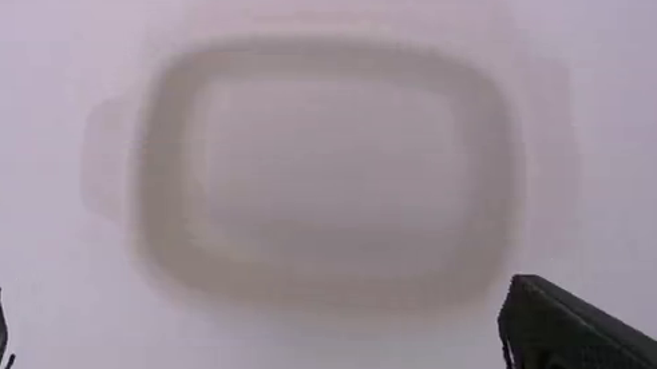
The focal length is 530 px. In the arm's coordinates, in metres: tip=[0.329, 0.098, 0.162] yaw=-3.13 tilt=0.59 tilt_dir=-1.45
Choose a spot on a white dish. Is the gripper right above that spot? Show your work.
White dish: pixel (325, 178)
Going straight down, the gripper lands at: (283, 227)
Offset right in the picture ~ 0.024 m
Offset up in the picture ~ 0.027 m
Picture right, in the arm's axes = (cos(yaw), sin(yaw)) = (cos(-3.13), sin(-3.13)) = (-1.000, -0.012)
Picture up, in the arm's axes = (-sin(yaw), cos(yaw)) = (0.012, -1.000)
Move = offset right * picture right + offset up * picture up = 0.024 * (-1.000, -0.012) + 0.027 * (0.012, -1.000) = (-0.024, -0.027) m
Goal = tip + move = (0.329, 0.098) + (-0.024, -0.027) = (0.305, 0.071) m
Distance to move = sqrt((-0.024)**2 + (-0.027)**2) = 0.036 m
Lined up (within 0.02 m)? 0.036 >= 0.02, so no
